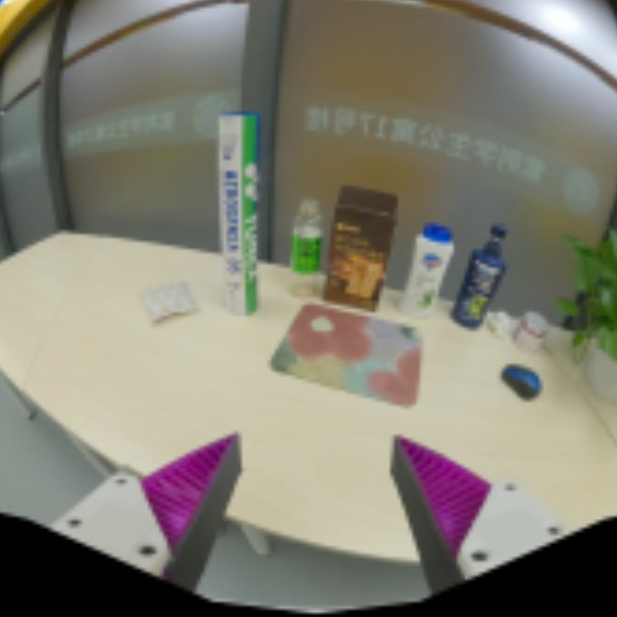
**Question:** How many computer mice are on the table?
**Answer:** Just one

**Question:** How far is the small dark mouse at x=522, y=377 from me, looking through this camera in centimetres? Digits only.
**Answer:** 50.4

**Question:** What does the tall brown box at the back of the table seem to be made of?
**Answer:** It seems to be made of cardboard.

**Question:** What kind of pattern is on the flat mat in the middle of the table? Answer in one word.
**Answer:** Floral

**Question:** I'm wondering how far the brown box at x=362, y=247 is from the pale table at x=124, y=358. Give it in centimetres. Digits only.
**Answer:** 49.6

